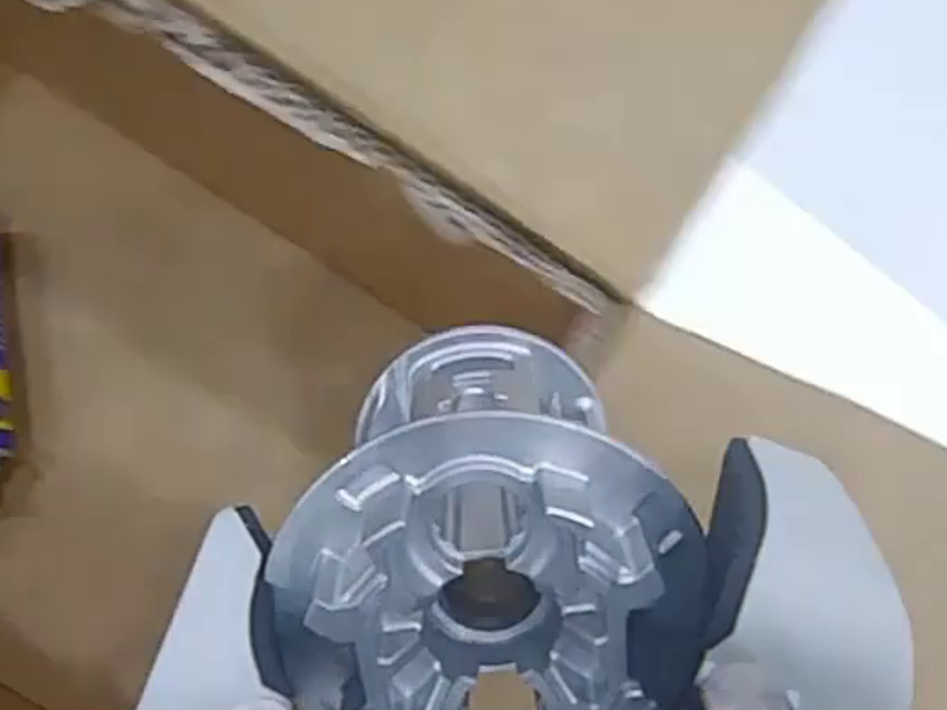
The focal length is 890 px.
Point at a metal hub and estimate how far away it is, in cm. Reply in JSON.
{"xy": [490, 541], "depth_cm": 10.3}
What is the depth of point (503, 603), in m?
0.110
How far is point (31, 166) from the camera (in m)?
0.347
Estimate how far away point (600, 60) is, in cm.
21.4
